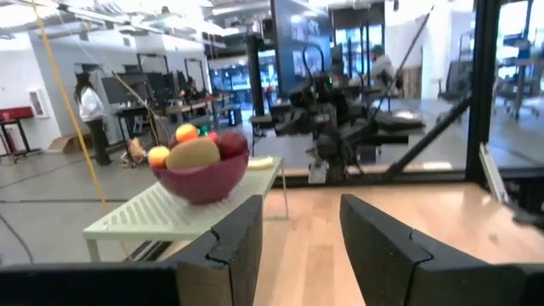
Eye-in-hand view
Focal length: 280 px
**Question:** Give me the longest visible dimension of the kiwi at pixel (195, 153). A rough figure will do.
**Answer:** around 67 mm

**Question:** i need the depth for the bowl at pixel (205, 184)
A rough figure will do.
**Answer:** around 362 mm

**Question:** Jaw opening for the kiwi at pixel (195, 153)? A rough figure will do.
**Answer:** around 37 mm

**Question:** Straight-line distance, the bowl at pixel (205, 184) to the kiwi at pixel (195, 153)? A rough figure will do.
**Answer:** around 42 mm

